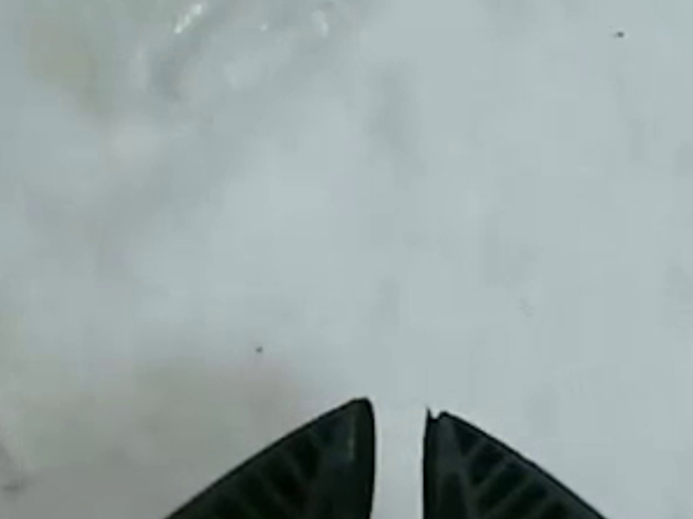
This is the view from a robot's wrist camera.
(1) Please report the distance between the lens and the spot at pixel (x=619, y=222). In millimetres, please. A rough figure will do.
Solution: 166
(2) What's the distance to the spot at pixel (x=110, y=464) from the camera position (millimetres)? A rough figure will do.
Solution: 156
(3) What's the distance to the spot at pixel (x=554, y=10) from the camera position (millimetres)? A rough figure will do.
Solution: 172
(4) Find the distance between the spot at pixel (x=298, y=15) and the camera. In millimetres, please. A rough figure will do.
Solution: 170
